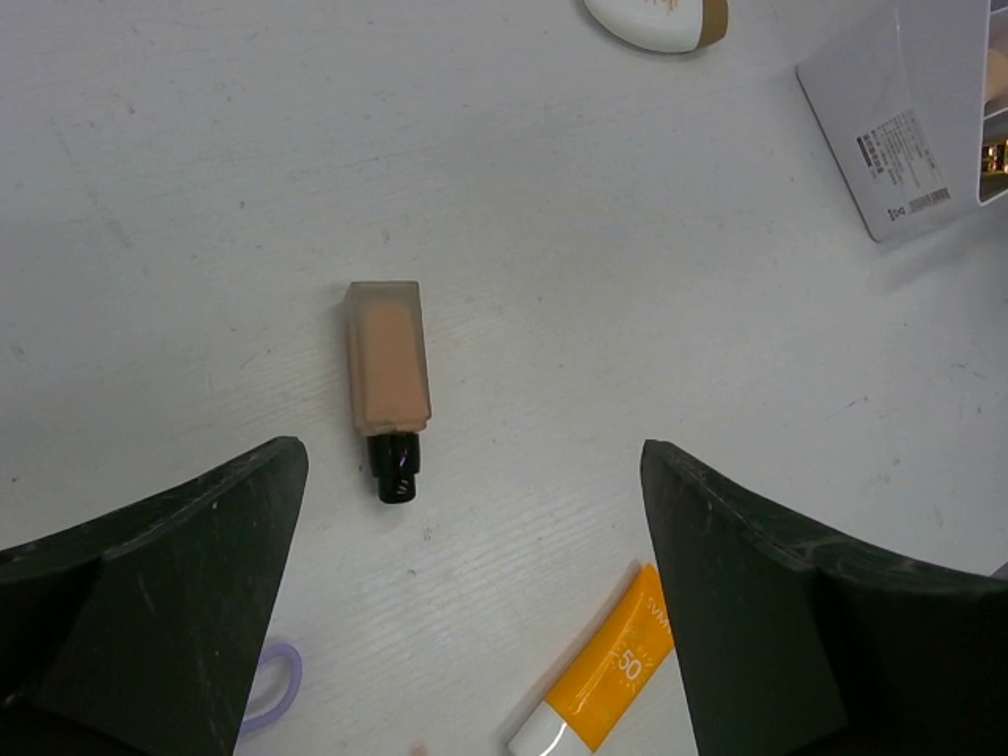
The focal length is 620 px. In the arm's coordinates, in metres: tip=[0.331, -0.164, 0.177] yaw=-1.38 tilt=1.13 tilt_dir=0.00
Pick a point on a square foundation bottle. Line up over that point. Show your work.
Square foundation bottle: pixel (386, 358)
Going straight down, the gripper lands at: (361, 484)
Gap right in the picture ~ 0.003 m
Gap up in the picture ~ 0.054 m
Picture right, in the arm's axes = (cos(yaw), sin(yaw)) = (cos(-1.38), sin(-1.38)) = (0.190, -0.982)
Picture up, in the arm's axes = (-sin(yaw), cos(yaw)) = (0.982, 0.190)
Move = gap right * picture right + gap up * picture up = 0.003 * (0.190, -0.982) + 0.054 * (0.982, 0.190) = (0.054, 0.007) m
Goal = tip + move = (0.331, -0.164) + (0.054, 0.007) = (0.385, -0.157) m
Length of the move = sqrt(0.054**2 + 0.007**2) = 0.054 m
Lined up already (within 0.02 m)? 0.054 >= 0.02, so no
